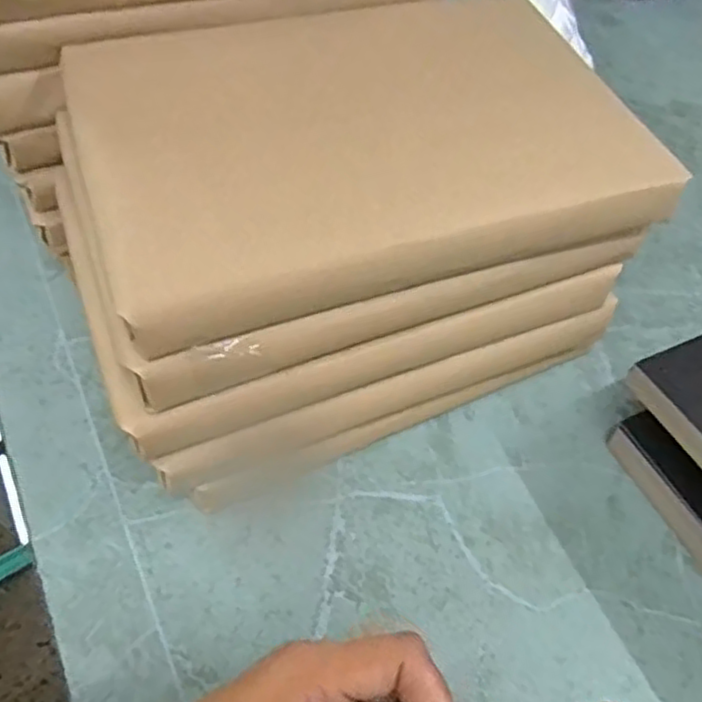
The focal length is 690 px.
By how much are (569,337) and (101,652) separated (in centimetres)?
43.3

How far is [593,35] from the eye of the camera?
3.391 ft

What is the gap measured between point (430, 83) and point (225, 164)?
0.638 ft

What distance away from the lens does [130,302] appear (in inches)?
15.65

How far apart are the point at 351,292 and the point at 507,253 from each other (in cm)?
11.5

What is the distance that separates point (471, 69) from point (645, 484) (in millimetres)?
373

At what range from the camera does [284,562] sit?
0.51 meters

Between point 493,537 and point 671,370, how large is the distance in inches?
7.42

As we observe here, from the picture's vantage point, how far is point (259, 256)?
42.5cm

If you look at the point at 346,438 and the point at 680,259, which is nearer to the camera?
the point at 346,438

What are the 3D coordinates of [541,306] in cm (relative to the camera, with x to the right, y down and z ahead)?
(15.0, -3.5, 53.9)

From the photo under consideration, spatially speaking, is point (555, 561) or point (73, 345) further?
point (73, 345)

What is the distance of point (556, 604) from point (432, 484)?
12.9 centimetres

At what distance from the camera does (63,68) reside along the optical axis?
53.4 cm

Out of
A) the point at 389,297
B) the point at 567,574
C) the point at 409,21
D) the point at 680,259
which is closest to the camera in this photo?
the point at 389,297

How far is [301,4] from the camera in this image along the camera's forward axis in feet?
1.95

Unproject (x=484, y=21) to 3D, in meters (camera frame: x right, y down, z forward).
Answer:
(0.121, -0.298, 0.627)

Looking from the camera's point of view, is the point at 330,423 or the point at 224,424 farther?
the point at 330,423

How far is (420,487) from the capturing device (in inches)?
21.79

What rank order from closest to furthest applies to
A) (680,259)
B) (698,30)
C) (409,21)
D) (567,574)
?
(567,574) → (409,21) → (680,259) → (698,30)

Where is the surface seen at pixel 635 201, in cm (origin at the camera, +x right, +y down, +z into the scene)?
(20.1, -10.6, 48.2)

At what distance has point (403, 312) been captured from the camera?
0.48 meters

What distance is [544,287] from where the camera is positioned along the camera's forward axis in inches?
20.59
